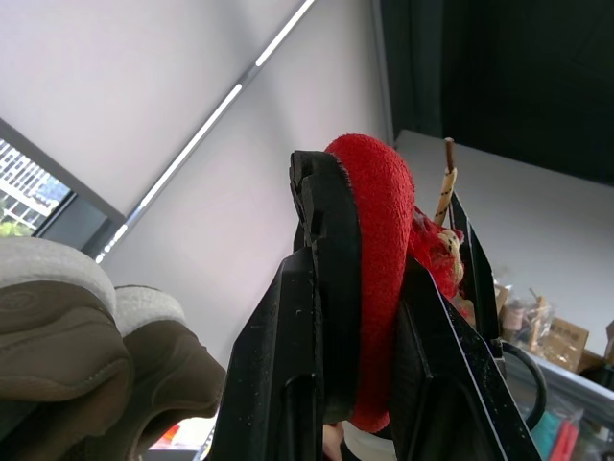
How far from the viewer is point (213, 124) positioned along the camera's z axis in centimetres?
118.2

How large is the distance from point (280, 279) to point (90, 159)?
102.2 centimetres

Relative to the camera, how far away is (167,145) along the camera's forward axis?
3.580 feet

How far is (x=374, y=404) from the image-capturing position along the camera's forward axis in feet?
0.244

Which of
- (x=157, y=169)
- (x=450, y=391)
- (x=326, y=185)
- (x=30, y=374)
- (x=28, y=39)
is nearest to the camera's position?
(x=450, y=391)

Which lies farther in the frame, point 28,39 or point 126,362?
point 28,39

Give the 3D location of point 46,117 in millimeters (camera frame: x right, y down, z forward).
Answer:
(-584, -245, 826)

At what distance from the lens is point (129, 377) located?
0.529 ft

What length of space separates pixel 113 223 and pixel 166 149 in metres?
0.255

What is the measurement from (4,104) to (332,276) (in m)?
0.976

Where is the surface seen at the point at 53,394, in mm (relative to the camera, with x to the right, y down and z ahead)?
(-95, 61, 138)

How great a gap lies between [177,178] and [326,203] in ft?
3.836

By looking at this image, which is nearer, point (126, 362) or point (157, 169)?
point (126, 362)

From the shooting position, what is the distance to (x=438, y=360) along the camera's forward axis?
61mm

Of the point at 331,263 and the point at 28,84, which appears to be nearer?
the point at 331,263

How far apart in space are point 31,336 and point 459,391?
0.154 m

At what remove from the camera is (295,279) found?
7.3 centimetres

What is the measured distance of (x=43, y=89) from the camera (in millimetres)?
807

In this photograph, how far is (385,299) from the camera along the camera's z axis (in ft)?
0.233

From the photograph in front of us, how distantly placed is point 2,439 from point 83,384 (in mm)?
39

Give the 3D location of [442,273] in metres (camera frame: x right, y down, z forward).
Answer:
(0.036, 0.012, 0.102)

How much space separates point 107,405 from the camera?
15.4cm

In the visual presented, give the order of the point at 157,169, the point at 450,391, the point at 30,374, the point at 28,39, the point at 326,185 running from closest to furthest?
the point at 450,391 < the point at 326,185 < the point at 30,374 < the point at 28,39 < the point at 157,169
